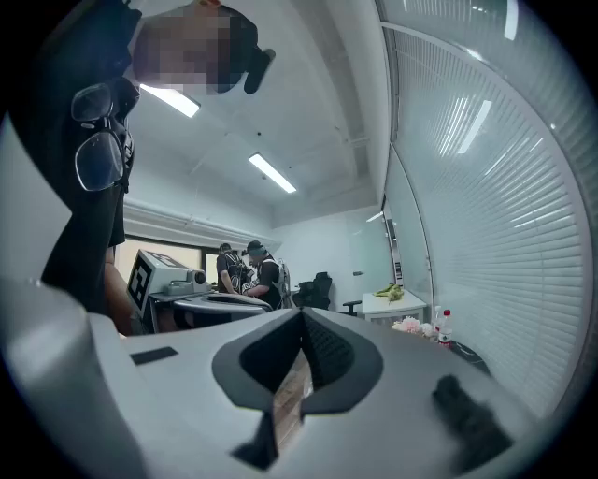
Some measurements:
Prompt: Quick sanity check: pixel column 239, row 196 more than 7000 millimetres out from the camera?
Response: No

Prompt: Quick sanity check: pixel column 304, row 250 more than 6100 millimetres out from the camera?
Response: No

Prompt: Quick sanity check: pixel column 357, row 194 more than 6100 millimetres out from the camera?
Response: No

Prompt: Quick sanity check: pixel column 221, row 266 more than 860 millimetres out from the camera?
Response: Yes

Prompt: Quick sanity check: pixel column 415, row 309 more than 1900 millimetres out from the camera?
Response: No

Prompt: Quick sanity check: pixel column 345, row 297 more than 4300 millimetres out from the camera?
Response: No

